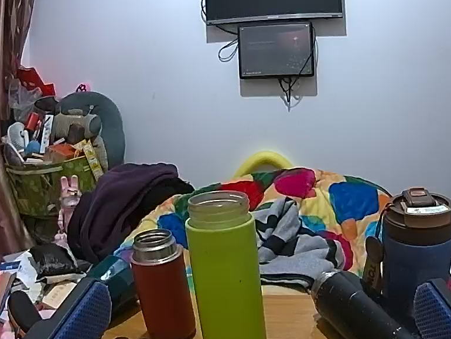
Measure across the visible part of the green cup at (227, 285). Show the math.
Real span ≈ 6.1 cm
Edge pixels: (194, 290), (260, 281)
Span in pixels = sqrt((260 - 194)^2 + (290 - 281)^2) = 67 px
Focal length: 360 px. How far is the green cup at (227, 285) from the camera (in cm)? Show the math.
Distance from the camera = focal length * real span / span in pixels = 360 * 6.1 / 67 = 32.8 cm
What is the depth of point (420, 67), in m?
1.80
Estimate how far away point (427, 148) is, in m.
1.91
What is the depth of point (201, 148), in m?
2.11
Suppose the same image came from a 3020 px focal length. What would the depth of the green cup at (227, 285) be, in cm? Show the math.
Distance from the camera = focal length * real span / span in pixels = 3020 * 6.1 / 67 = 275.0 cm
